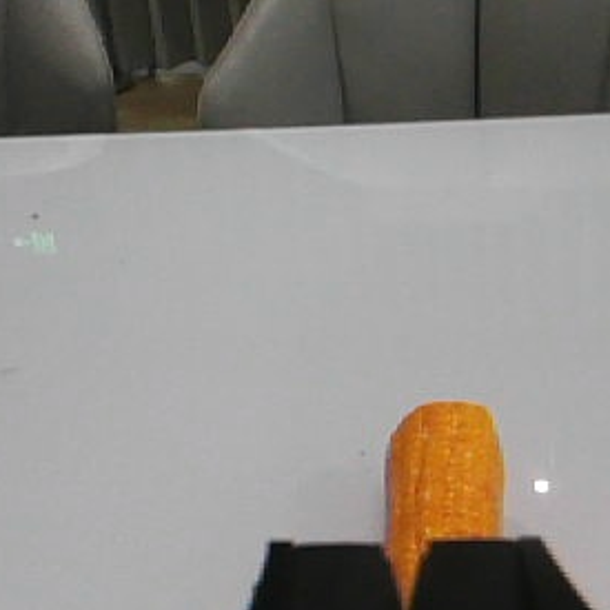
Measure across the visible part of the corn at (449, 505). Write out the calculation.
Real size ~ 3.8 cm
Edges: (389, 505), (502, 505)
Size in pixels = 502 - 389 = 113 px
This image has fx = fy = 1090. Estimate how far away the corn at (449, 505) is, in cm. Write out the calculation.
Depth = focal length * real size / size in pixels = 1090 * 3.8 / 113 = 36.7 cm
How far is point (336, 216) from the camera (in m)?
0.712
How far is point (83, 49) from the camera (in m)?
1.075
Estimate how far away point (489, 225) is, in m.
0.685
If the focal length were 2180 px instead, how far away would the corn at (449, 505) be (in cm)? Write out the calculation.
Depth = focal length * real size / size in pixels = 2180 * 3.8 / 113 = 73.3 cm
